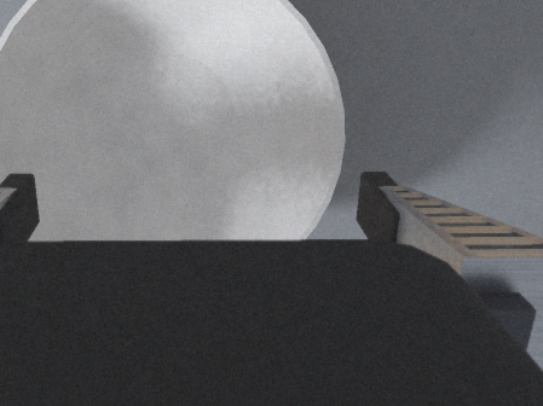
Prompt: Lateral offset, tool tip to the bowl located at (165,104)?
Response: left: 2.0 cm

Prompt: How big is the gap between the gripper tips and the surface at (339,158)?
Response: 12.9 cm

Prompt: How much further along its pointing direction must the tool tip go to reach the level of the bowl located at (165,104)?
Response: 16.2 cm

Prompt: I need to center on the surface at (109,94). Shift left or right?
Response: left

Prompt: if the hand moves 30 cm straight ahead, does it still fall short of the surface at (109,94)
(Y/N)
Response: N

